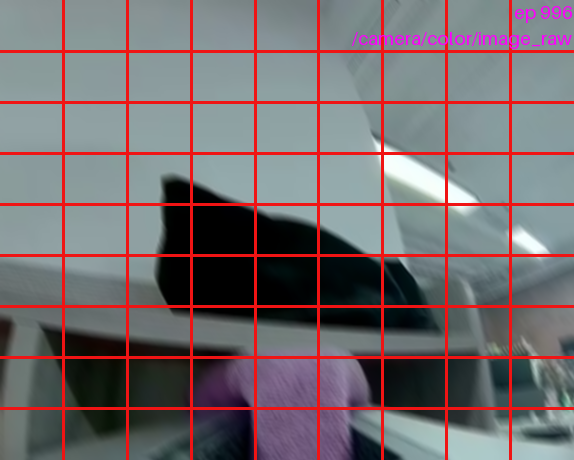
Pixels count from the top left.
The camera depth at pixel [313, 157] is 405 mm.
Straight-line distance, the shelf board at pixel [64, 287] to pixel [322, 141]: 421 mm.
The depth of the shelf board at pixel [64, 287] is 169 mm.
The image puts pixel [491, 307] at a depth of 3915 mm.
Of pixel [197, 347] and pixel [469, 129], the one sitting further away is pixel [469, 129].
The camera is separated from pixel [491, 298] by 3968 mm.
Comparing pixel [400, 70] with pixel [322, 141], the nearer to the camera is pixel [322, 141].
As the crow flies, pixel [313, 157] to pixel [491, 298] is 5520 mm.
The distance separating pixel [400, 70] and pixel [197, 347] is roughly 1904 mm.
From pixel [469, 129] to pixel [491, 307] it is 4048 mm.
